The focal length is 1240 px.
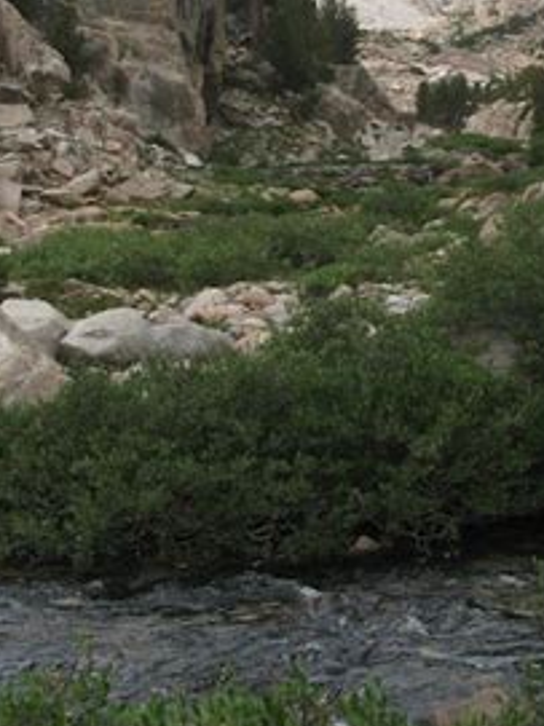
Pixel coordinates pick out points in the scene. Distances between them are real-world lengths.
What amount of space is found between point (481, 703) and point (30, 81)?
30.8 metres

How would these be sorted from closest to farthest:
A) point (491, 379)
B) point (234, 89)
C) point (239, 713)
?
point (239, 713)
point (491, 379)
point (234, 89)

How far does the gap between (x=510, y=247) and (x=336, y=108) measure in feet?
156

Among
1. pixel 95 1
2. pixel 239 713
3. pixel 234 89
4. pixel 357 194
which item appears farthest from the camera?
pixel 234 89

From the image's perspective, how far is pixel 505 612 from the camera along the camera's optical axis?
30.1ft

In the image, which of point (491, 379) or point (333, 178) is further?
point (333, 178)

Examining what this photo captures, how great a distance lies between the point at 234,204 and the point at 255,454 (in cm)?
1952

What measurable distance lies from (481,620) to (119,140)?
29.4m

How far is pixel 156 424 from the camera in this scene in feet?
35.2

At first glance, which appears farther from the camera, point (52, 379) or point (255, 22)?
point (255, 22)

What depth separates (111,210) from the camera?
2788cm

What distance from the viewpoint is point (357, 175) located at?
3832 cm

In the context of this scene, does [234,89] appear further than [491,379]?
Yes

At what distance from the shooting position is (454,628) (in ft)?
29.3

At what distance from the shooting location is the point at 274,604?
962cm

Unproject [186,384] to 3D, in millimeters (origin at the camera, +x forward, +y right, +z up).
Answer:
(11154, -748, -173)

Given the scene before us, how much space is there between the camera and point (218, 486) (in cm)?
1037

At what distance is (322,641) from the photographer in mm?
8766

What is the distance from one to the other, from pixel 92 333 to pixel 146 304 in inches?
166

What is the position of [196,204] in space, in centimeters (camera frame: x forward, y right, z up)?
(2934, -177, 374)

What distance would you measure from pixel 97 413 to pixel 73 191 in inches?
752

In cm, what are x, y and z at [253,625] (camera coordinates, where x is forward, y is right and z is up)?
(916, -12, -183)

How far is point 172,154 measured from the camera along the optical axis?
40.5m
